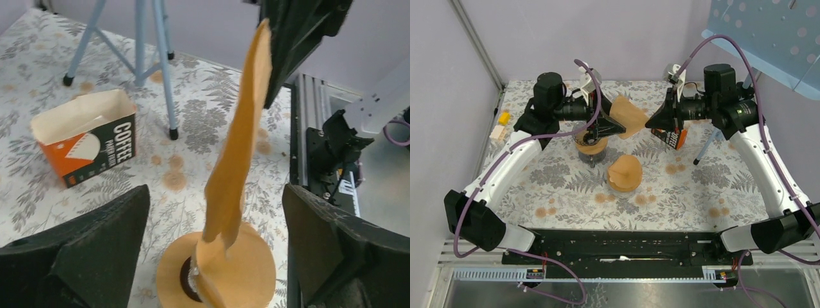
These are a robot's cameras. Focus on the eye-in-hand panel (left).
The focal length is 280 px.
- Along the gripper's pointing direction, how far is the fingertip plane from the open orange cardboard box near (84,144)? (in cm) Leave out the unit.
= 19.7
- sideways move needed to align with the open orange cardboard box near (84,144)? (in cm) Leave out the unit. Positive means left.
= 20.1
